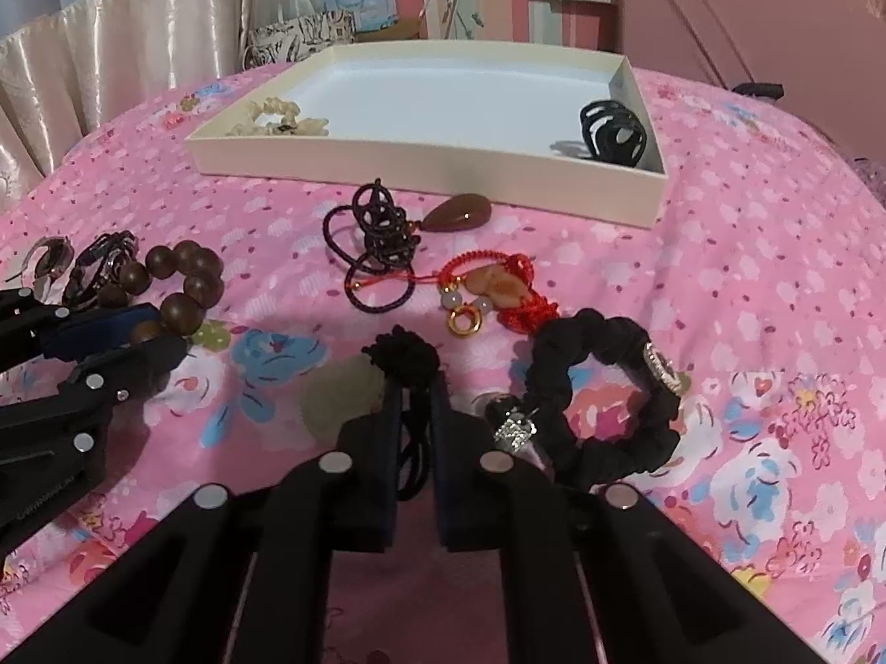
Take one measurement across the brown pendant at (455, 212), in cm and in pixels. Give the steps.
Actual span ≈ 3.3 cm
Endpoints: (425, 216), (491, 208)
Span in pixels = √((491 - 425)² + (216 - 208)²) = 66 px
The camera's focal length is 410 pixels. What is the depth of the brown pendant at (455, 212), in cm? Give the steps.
Distance = focal length · actual span / span in pixels = 410 · 3.3 / 66 = 20.5 cm
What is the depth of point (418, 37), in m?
0.985
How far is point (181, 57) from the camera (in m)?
0.527
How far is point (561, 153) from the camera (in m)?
0.249
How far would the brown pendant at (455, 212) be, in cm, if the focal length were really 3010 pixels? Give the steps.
Distance = focal length · actual span / span in pixels = 3010 · 3.3 / 66 = 150.5 cm
